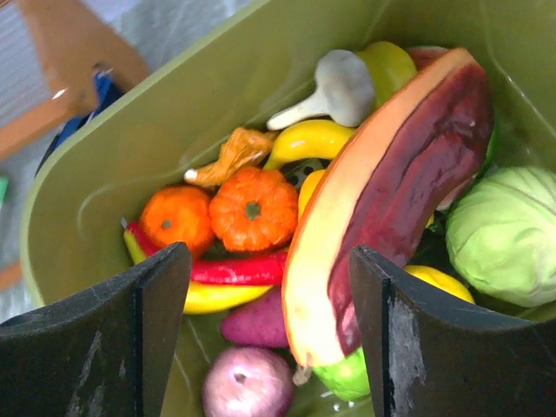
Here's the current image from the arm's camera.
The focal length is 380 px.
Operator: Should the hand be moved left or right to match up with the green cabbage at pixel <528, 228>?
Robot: right
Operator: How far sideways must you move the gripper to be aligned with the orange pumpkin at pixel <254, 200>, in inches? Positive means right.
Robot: -0.7
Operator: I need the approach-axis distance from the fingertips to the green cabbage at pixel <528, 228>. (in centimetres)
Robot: 6.0
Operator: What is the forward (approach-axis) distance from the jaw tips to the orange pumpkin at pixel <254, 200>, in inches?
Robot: 4.9
